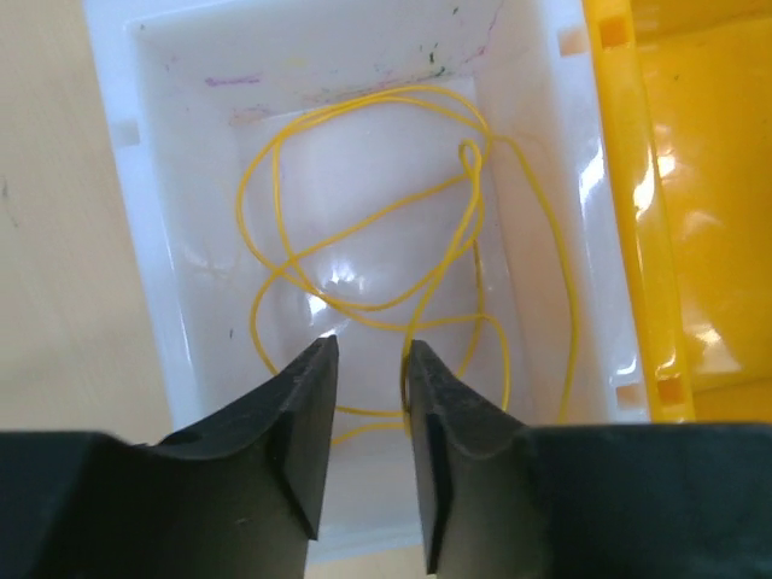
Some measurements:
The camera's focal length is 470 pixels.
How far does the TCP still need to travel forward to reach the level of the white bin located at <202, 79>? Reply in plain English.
Something like 0.058 meters.
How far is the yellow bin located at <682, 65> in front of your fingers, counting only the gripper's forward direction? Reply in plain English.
0.106 meters ahead.
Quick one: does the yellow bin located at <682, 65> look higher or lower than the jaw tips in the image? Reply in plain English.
In the image, the yellow bin located at <682, 65> appears higher than the jaw tips.
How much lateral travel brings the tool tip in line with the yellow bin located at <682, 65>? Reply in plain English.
From here, 0.123 meters to the right.
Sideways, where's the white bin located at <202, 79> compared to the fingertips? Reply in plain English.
Best guess: 0.050 meters to the left.
